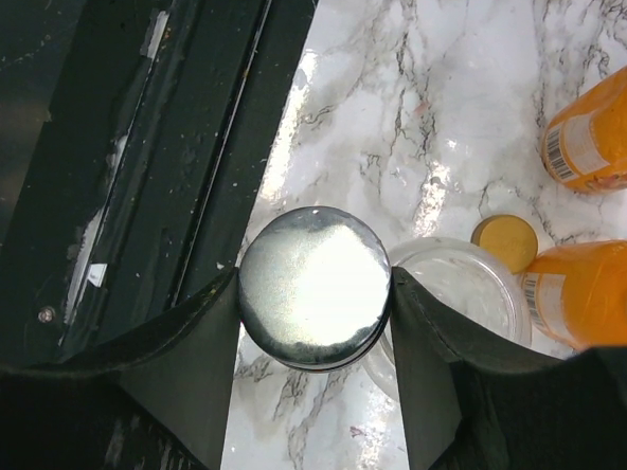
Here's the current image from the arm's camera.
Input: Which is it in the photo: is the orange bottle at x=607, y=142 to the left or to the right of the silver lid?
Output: right
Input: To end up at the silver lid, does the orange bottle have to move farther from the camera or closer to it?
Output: closer
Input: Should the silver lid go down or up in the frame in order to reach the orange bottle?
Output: up
